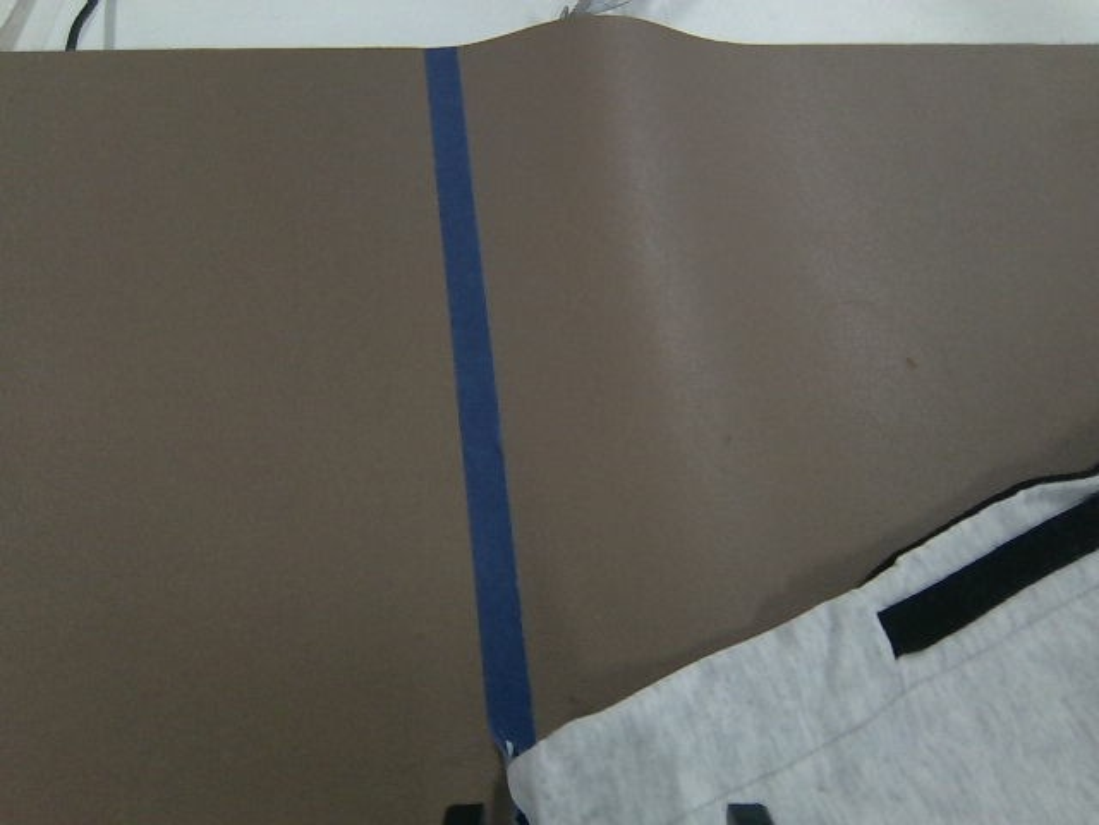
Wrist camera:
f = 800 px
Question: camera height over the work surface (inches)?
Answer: 7.5

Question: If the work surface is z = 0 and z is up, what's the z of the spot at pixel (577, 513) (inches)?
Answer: 0.0

